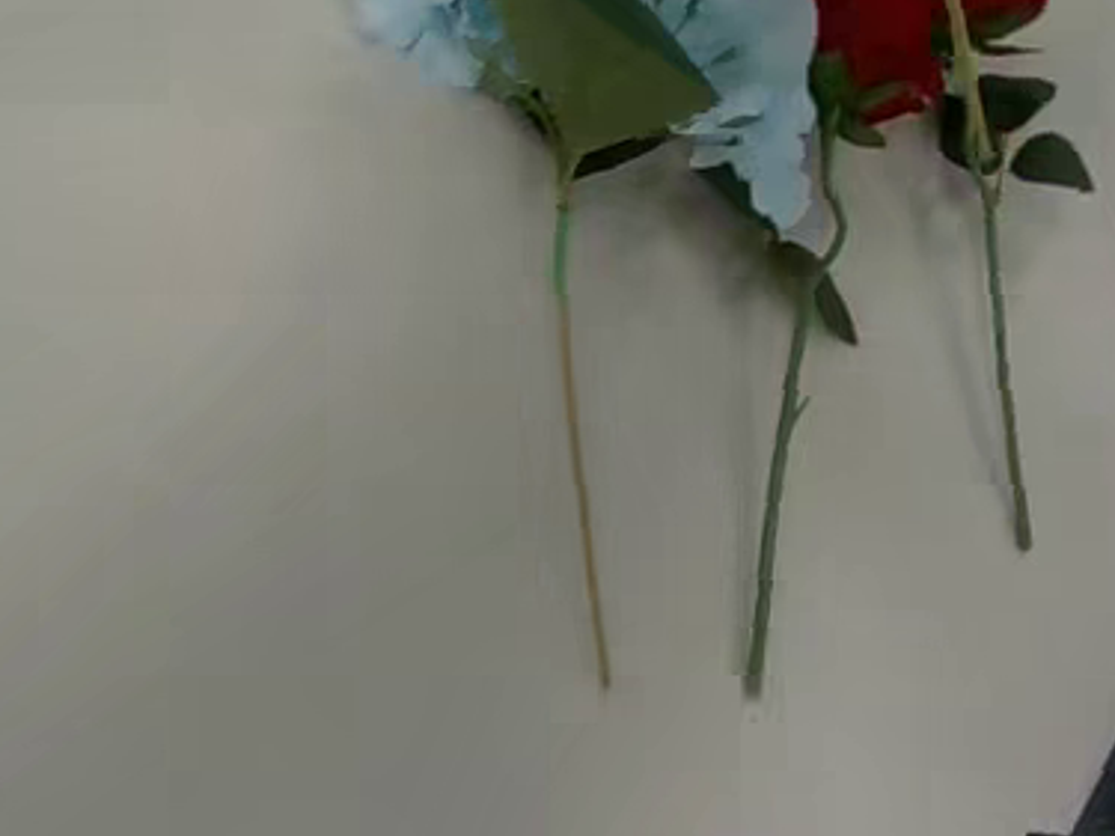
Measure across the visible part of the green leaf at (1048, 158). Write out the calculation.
Physical size ≈ 3.4 cm
Opposite edges: (1017, 152), (1085, 165)
Apparent size = sqrt((1085 - 1017)^2 + (165 - 152)^2) = 69 px
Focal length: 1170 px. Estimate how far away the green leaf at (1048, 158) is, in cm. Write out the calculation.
Distance from the camera = focal length * physical size / apparent size = 1170 * 3.4 / 69 = 57.7 cm
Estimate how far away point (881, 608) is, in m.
0.492
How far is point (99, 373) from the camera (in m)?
0.360
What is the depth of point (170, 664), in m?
0.348
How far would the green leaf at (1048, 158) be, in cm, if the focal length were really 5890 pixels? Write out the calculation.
Distance from the camera = focal length * physical size / apparent size = 5890 * 3.4 / 69 = 290.2 cm
